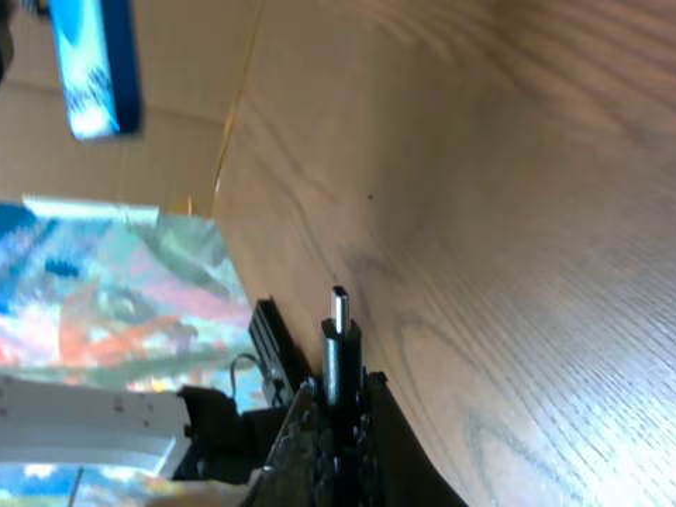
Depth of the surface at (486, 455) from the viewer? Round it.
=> ~33 centimetres
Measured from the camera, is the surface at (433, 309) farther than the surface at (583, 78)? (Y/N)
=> Y
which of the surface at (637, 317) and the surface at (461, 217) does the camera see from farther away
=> the surface at (461, 217)
